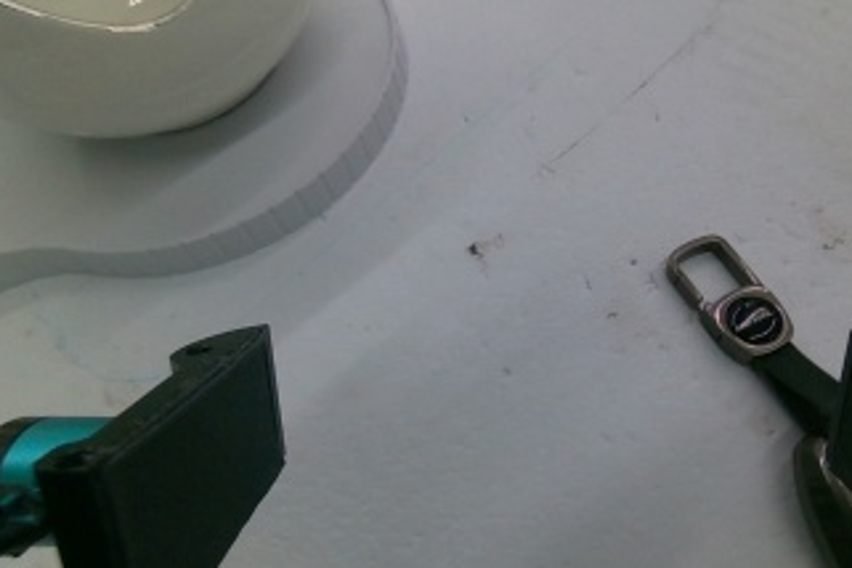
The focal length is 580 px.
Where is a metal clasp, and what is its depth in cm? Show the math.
Position in the image: (744, 319)
Edges: (684, 245), (771, 349)
Span in the image = √((771 - 684)² + (349 - 245)²) = 136 px
Physical span ≈ 4.2 cm
Depth = focal length × physical span / span in the image = 580 × 4.2 / 136 = 17.9 cm
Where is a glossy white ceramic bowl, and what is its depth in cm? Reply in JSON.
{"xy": [75, 67], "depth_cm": 14.9}
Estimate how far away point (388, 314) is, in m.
0.186
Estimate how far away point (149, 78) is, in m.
0.158
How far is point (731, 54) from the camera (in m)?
0.224
